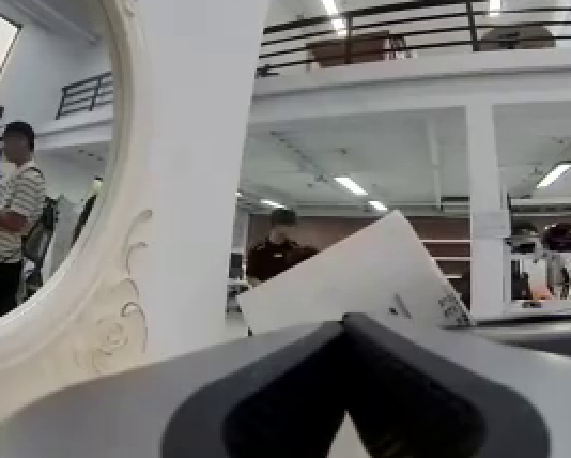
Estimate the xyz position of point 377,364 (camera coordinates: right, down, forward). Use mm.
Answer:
(27, 43, 96)

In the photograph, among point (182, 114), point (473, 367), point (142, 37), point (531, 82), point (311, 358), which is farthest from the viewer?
point (531, 82)

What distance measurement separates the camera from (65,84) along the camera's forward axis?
45.2cm

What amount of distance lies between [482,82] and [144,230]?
256.8 cm

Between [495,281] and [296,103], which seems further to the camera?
[296,103]

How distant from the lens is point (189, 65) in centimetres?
71.6

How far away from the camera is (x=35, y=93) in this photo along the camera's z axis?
16.22 inches

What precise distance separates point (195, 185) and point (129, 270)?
280 mm

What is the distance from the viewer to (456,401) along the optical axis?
65mm

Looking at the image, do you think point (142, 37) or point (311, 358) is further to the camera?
point (142, 37)

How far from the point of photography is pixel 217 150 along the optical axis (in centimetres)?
84.9

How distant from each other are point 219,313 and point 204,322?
0.065 m

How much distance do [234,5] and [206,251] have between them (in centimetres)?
79.0

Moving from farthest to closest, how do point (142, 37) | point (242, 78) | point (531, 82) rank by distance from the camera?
point (531, 82) → point (242, 78) → point (142, 37)

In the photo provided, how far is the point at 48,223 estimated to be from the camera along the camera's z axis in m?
0.454

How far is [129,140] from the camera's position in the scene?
534 mm

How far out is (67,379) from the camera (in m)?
0.436

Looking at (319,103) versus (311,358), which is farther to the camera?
(319,103)

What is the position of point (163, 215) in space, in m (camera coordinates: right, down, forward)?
(-0.253, -0.024, 0.661)

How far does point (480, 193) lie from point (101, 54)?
235.5 centimetres

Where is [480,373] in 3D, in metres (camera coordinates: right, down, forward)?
(0.046, 0.037, 0.070)

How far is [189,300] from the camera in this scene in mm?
730

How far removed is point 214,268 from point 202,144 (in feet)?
1.032
